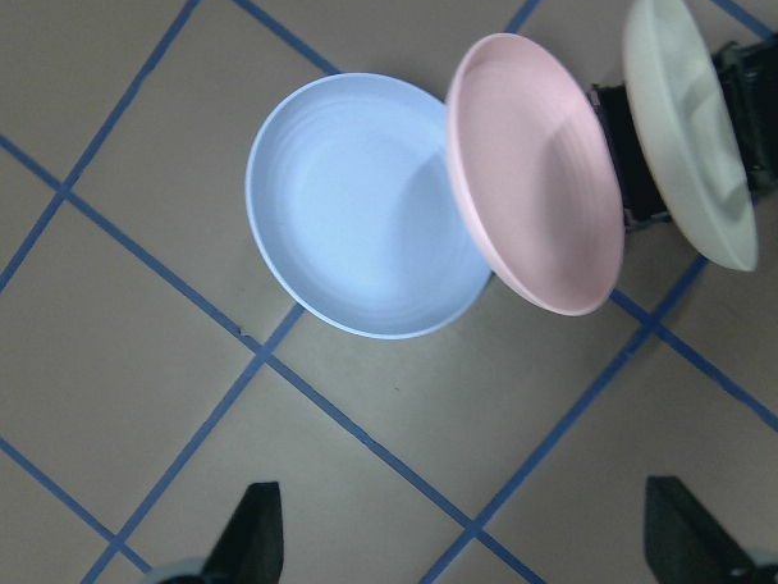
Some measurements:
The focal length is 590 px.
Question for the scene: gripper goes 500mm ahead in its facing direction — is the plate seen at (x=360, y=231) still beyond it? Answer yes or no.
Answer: no
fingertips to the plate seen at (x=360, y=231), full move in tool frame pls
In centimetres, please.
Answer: left by 5.4cm / up by 6.1cm / forward by 29.3cm
